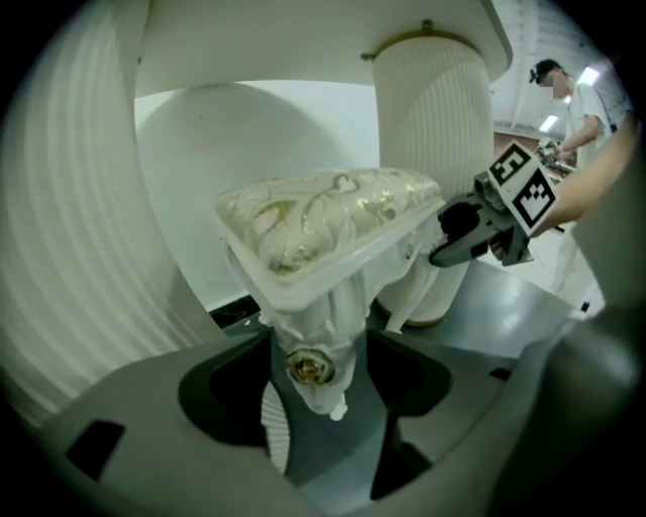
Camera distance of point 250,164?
353 millimetres.
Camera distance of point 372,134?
516 millimetres.
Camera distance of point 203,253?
381 millimetres.
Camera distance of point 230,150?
309 millimetres.
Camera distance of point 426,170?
233 millimetres.
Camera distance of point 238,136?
301 millimetres.
